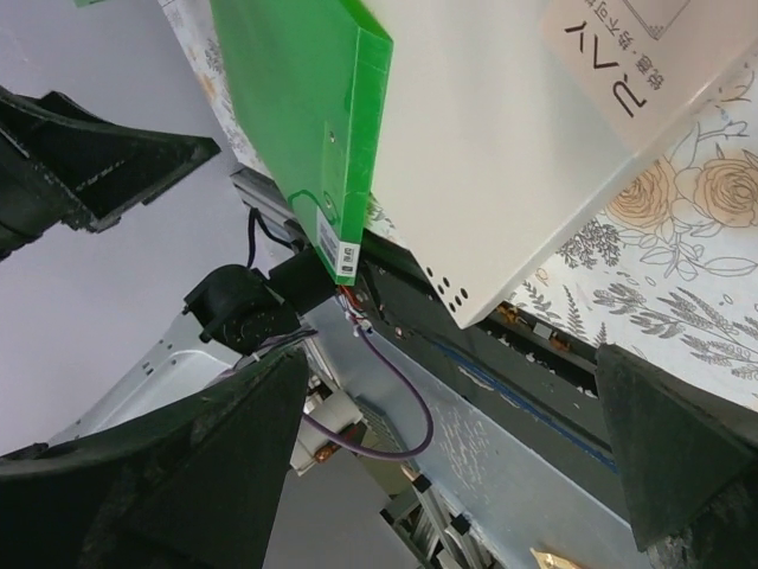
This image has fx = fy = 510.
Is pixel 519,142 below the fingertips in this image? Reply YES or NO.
NO
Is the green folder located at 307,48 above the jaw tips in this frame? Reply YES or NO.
YES
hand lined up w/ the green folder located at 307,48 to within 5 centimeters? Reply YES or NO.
NO
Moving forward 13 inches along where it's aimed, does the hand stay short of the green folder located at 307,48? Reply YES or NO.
NO
